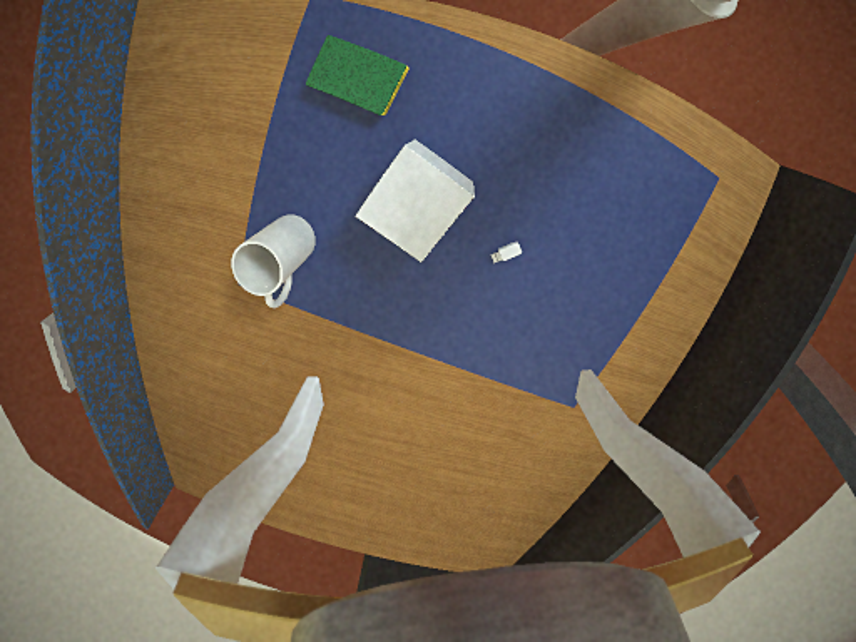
How far does the hand need to go straight ahead to be even with pixel x=463, y=89 (meters)? 0.370
L/R offset to the sponge at x=356, y=76 from the tips (meters)? Use signs: + is left. 0.080
Along the line the hand is pointing, how far ahead of the fingertips does the box at x=417, y=199 lie (meters)? 0.298
What distance is the mug at x=261, y=263 from the camera at (meters)? 0.482
What's the straight-line gap from fingertip to pixel x=390, y=89 (meters)? 0.384
For the fingers to point straight at the box at x=417, y=199, how much horizontal and vertical travel is needed (meters)? Count left and down as positive. 0.013, -0.023
To center the gripper on the USB stick at x=507, y=253, go left or right? right
quick check: the mug at x=261, y=263 left or right of the tool tip left
